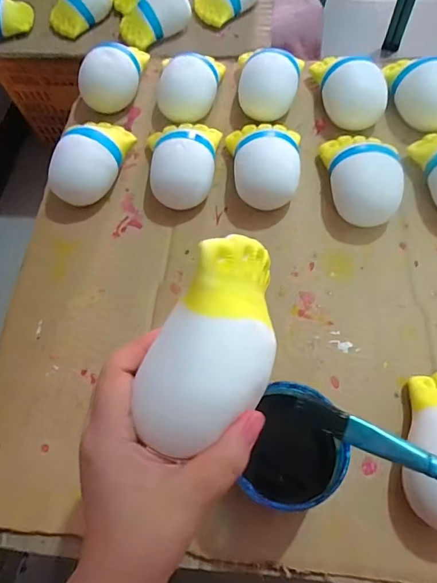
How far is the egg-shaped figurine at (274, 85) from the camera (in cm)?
51.7
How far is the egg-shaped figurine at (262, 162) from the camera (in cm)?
46.0
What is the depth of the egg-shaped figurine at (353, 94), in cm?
50.1
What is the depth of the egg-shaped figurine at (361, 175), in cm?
44.1
